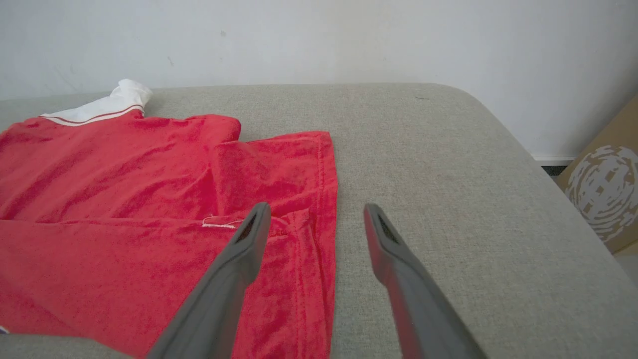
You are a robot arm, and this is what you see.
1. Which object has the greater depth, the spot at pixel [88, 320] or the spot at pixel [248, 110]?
the spot at pixel [248, 110]
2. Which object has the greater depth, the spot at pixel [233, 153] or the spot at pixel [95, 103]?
the spot at pixel [95, 103]
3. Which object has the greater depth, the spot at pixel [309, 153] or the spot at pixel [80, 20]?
the spot at pixel [80, 20]
